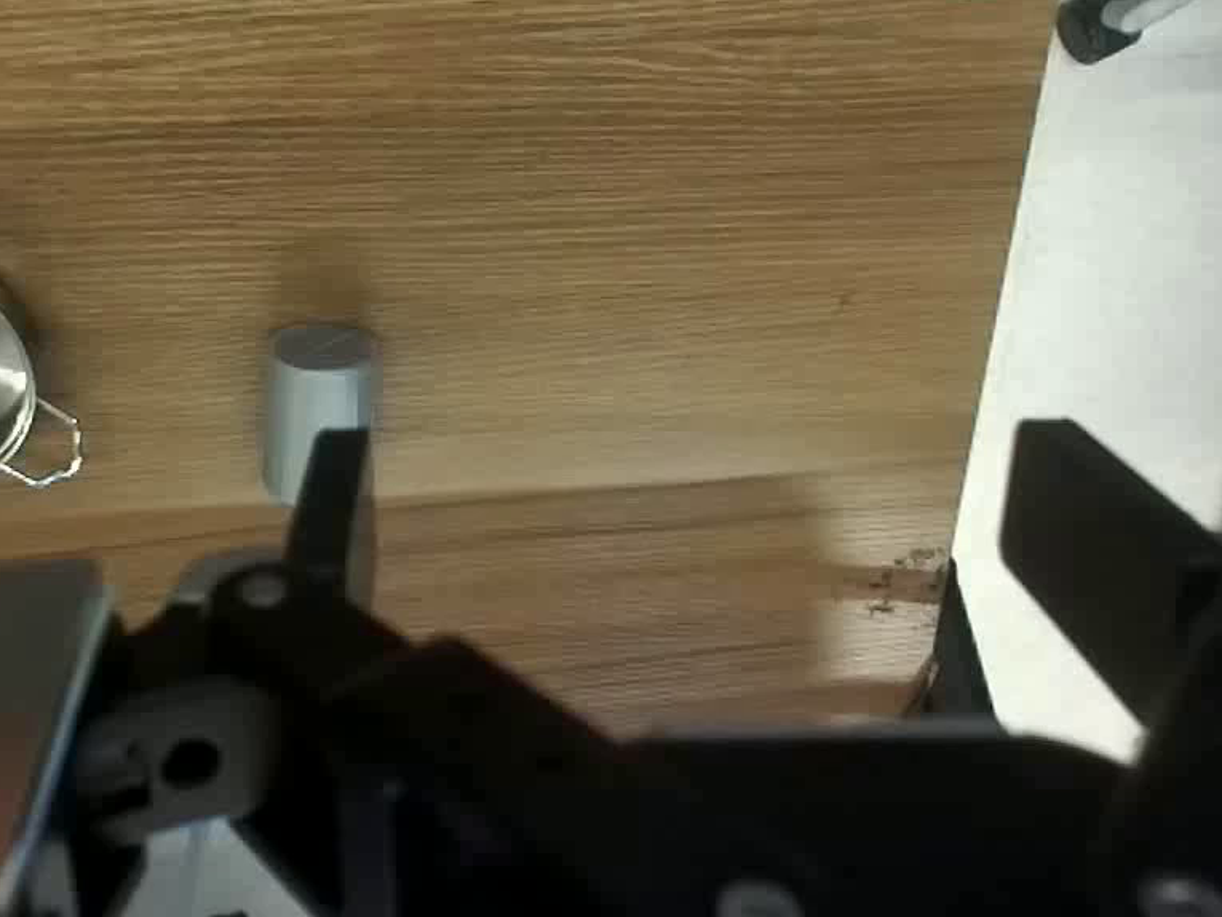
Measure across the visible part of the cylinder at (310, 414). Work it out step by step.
True size ≈ 4.3 cm
Opposite edges: (263, 413), (373, 416)
Size in pixels = √((373 − 263)² + (416 − 413)²) = 110 px
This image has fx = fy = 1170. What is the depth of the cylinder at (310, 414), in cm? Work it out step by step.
Distance = focal length × true size / size in pixels = 1170 × 4.3 / 110 = 45.7 cm
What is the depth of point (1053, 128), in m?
1.217
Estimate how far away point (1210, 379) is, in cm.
137.2
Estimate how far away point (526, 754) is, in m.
0.085
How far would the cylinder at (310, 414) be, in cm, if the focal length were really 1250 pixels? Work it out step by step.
Distance = focal length × true size / size in pixels = 1250 × 4.3 / 110 = 48.9 cm
